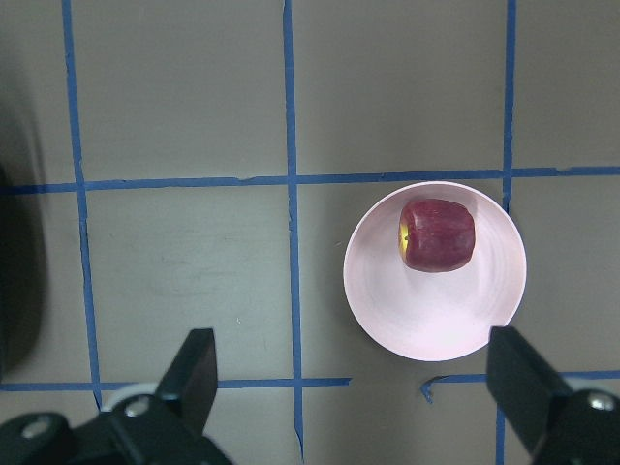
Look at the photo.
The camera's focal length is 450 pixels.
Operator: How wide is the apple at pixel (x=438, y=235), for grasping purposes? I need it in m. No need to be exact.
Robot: approximately 0.08 m
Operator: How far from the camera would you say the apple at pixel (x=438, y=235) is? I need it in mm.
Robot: approximately 430 mm
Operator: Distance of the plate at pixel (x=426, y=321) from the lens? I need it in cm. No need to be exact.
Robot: approximately 51 cm
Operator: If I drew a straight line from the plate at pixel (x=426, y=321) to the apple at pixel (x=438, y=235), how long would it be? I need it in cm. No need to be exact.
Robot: approximately 13 cm
